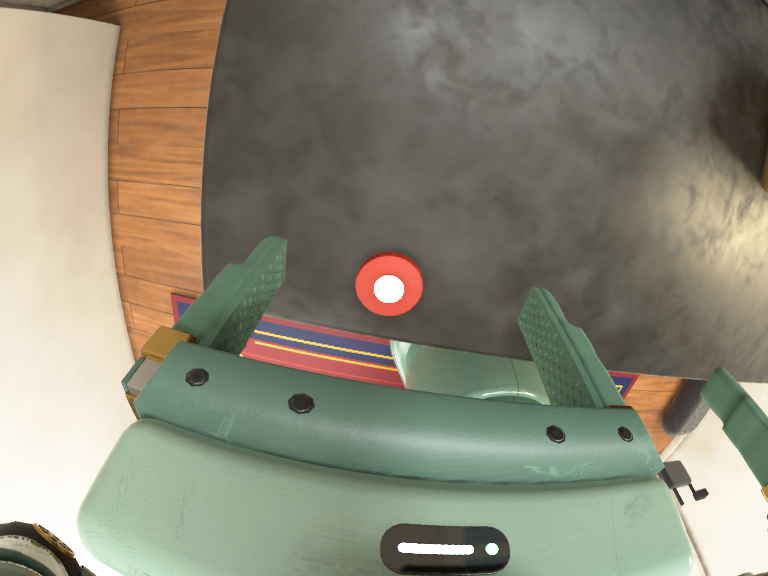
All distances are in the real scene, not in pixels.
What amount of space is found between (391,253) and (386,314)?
5.4 cm

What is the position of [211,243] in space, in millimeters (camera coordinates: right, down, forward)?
(-152, -39, 278)

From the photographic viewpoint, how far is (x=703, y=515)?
1047 millimetres

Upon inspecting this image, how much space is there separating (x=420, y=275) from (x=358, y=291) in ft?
0.172

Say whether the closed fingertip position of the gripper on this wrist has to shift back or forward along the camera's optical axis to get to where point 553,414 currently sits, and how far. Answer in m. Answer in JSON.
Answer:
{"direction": "back", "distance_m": 0.087}

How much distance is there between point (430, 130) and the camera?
0.233 meters

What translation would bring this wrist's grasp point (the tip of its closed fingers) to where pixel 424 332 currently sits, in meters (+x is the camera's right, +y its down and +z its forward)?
(0.025, 0.043, 0.156)

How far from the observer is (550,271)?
0.277m

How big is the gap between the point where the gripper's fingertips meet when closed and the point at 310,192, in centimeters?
14.3

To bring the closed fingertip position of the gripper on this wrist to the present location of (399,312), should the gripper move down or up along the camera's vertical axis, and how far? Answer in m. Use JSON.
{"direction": "down", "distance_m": 0.023}

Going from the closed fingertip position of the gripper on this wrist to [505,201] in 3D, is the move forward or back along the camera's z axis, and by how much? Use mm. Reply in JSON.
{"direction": "forward", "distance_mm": 101}

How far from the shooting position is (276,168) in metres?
0.249

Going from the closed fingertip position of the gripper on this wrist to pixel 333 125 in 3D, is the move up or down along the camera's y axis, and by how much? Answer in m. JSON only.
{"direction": "up", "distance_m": 0.116}

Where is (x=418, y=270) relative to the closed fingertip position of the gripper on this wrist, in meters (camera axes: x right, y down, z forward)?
(0.016, -0.011, 0.124)

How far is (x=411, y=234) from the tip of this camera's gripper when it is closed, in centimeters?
12.3

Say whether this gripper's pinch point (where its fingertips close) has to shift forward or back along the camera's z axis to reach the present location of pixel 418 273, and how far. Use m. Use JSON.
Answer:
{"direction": "forward", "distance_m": 0.123}

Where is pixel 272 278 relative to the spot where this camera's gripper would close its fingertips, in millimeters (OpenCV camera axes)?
(-56, -1, -19)

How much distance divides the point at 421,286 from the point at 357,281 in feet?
0.171

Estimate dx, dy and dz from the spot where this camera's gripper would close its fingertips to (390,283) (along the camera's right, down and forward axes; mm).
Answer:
(-6, -1, 124)

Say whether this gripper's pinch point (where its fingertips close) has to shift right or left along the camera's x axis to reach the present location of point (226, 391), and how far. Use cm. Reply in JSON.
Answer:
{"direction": "left", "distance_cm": 4.0}
